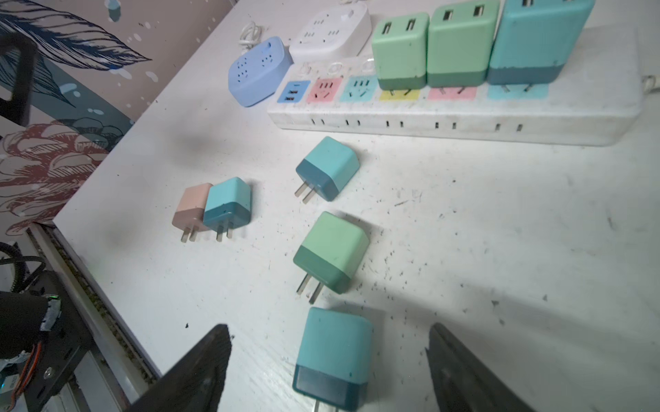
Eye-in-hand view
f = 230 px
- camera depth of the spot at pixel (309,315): 0.153 meters
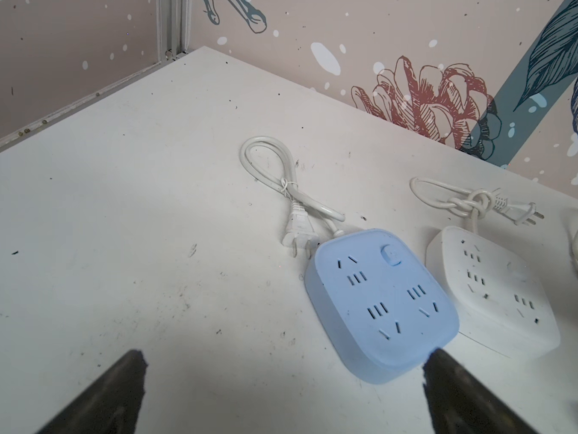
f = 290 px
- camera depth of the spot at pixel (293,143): 0.370 meters
